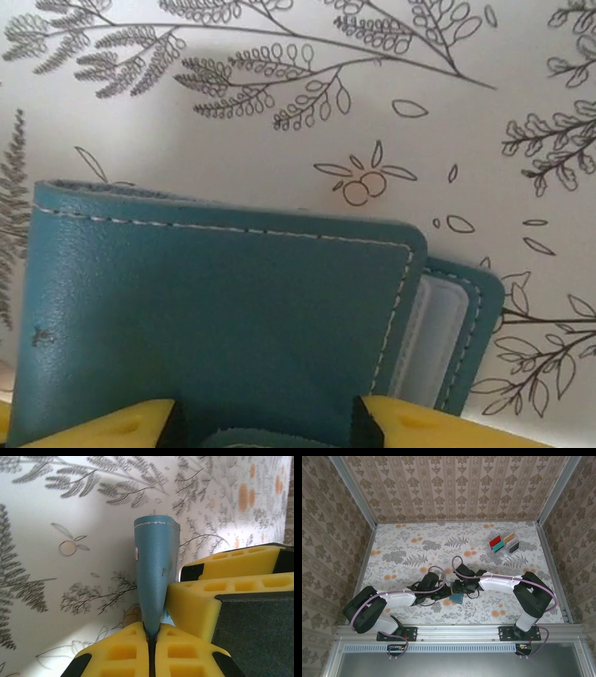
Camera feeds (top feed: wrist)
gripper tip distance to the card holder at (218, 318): 0.023m
